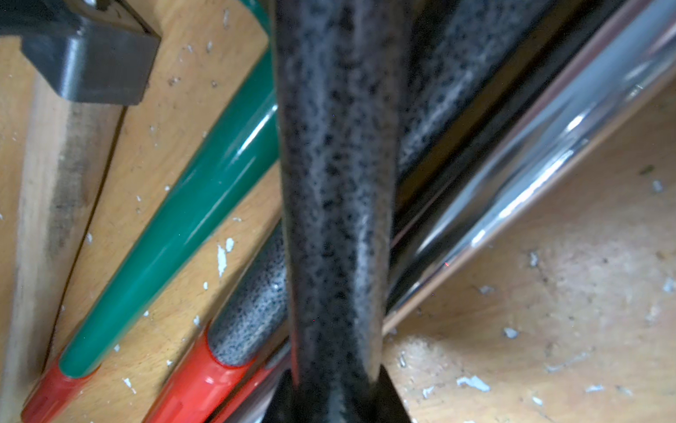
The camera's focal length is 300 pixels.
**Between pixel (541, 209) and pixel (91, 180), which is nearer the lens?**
pixel (541, 209)

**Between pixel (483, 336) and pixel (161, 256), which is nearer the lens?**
pixel (483, 336)

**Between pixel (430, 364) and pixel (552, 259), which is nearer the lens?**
pixel (552, 259)

